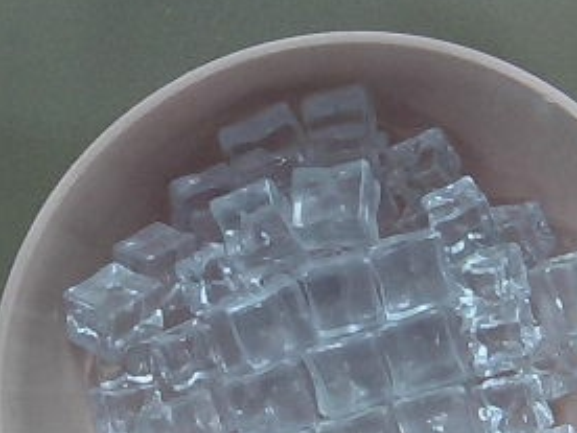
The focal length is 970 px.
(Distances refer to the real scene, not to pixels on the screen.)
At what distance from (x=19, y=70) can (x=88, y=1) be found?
0.121ft

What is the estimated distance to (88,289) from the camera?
1.001ft

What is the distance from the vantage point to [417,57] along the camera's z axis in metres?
0.282

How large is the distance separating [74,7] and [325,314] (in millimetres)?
155

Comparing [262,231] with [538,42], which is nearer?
[262,231]

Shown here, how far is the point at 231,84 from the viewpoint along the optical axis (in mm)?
282

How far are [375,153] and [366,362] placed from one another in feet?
0.218

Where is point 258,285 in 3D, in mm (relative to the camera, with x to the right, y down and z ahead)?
(-10, 22, 305)

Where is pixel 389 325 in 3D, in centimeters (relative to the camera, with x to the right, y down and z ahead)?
(3.1, 3.4, 30.5)

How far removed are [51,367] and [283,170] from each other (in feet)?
0.315

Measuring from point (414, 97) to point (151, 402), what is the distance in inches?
5.07

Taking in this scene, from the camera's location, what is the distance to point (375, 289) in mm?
304

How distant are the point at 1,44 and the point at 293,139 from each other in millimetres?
127

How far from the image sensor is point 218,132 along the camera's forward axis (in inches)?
12.22

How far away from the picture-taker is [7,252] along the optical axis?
14.01 inches

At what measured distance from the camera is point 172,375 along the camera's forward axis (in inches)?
12.27

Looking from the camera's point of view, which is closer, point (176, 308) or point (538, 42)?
point (176, 308)

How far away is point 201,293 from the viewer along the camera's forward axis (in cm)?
31.0

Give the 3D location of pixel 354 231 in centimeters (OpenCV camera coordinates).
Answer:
(2.0, 0.5, 30.2)

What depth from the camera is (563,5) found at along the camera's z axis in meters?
0.375
